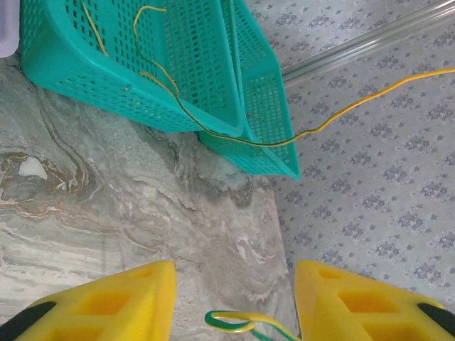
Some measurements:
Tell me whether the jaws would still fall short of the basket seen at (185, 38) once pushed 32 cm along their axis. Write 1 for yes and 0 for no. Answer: 1
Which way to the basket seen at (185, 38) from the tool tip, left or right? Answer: My answer: left.
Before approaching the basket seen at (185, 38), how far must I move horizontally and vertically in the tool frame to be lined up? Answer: The gripper should go 7.6 cm left and 7.1 cm up.
